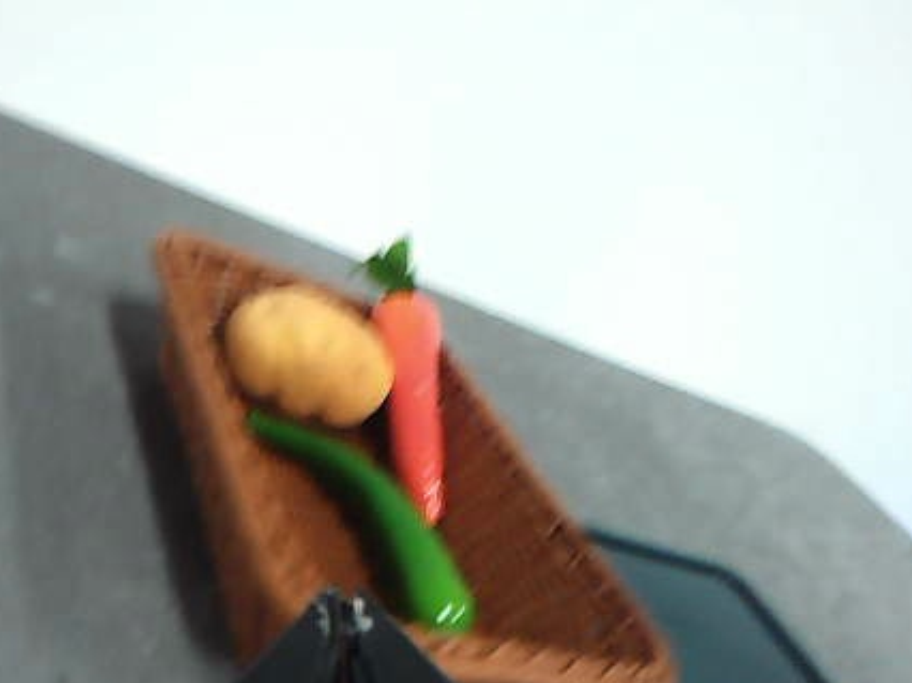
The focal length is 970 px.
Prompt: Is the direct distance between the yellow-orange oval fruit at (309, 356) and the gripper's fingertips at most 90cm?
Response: yes

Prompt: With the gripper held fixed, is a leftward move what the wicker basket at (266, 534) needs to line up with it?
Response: no

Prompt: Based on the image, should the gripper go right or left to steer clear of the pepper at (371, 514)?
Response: left

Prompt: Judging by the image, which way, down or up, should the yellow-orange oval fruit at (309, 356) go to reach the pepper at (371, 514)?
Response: down

